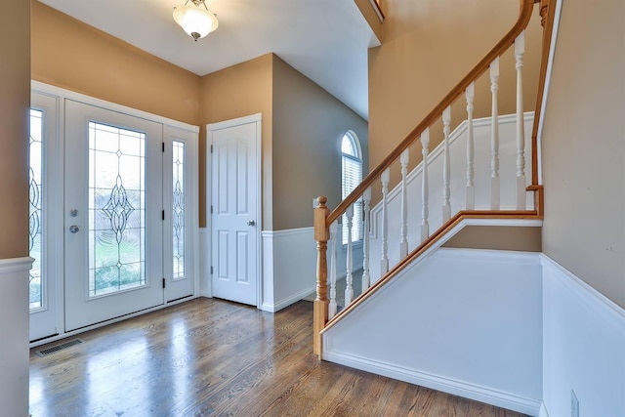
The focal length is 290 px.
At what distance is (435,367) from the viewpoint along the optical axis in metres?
1.72

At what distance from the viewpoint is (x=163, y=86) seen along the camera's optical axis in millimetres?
3133

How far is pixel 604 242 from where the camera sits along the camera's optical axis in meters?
0.69

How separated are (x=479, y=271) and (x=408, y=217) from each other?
29.9 inches

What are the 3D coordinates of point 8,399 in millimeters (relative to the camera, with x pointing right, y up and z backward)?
(-1343, -845, -1298)

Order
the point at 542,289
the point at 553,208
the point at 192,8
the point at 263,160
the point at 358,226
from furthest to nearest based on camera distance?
1. the point at 358,226
2. the point at 263,160
3. the point at 192,8
4. the point at 542,289
5. the point at 553,208

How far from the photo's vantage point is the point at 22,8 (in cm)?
134

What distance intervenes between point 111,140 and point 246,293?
6.47 ft

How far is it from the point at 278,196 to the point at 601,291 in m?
2.66

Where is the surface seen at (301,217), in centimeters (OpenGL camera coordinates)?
(-13, -10, -350)

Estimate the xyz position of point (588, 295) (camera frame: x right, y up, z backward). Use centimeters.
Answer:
(73, -23, -78)

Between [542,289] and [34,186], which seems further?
[34,186]

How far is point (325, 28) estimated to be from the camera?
266cm

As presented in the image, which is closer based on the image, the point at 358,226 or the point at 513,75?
the point at 513,75

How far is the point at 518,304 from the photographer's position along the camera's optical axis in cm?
153

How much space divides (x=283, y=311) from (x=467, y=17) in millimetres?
3256

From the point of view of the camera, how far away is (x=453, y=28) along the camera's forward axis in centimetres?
264

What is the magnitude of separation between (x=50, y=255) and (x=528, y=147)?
3606mm

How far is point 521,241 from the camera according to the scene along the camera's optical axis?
4.97ft

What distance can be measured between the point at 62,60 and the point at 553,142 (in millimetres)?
3363

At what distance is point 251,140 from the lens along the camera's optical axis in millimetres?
3125

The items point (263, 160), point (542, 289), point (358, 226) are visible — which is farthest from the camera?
point (358, 226)

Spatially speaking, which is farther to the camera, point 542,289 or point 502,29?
point 502,29
